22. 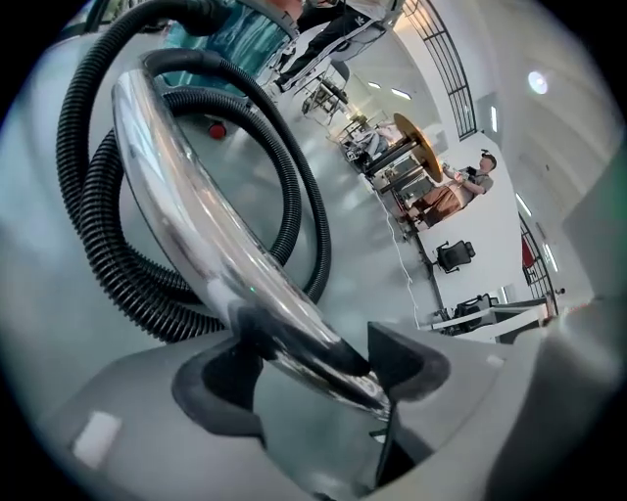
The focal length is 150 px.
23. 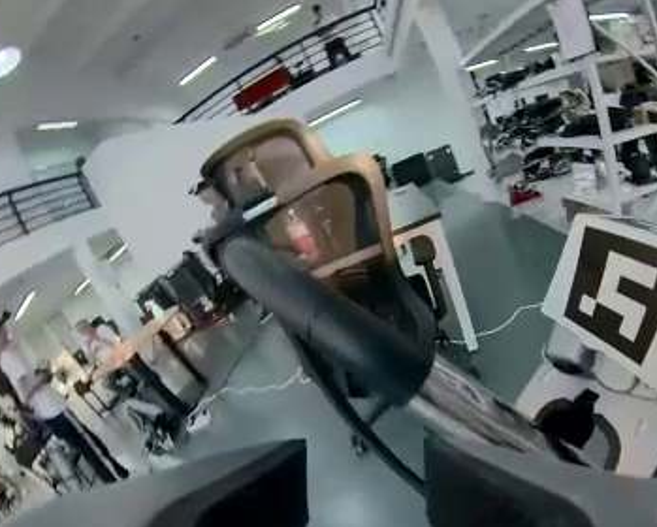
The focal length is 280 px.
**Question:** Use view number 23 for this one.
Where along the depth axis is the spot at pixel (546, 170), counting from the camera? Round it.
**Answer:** Approximately 192 cm.

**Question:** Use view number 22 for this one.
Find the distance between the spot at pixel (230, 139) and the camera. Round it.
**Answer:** 32 cm from the camera.

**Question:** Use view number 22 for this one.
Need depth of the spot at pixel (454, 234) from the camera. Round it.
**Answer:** Looks like 265 cm.

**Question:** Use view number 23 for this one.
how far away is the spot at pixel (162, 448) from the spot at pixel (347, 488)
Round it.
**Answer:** My estimate is 179 cm.

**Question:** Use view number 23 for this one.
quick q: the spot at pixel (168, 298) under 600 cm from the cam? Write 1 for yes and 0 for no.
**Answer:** 1

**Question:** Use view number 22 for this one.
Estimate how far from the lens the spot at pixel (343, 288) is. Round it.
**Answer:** Approximately 41 cm.

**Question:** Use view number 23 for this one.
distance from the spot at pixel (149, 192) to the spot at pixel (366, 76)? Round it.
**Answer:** 414 cm or so.

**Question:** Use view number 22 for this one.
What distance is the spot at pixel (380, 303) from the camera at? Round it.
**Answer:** It's about 54 cm away.

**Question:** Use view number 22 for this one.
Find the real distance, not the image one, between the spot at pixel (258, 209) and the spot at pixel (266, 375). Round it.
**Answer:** approx 31 cm

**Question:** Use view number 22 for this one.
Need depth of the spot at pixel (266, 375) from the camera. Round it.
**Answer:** Roughly 18 cm from the viewpoint.

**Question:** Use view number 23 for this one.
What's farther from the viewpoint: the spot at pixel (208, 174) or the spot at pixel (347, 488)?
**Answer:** The spot at pixel (347, 488), it's more distant.

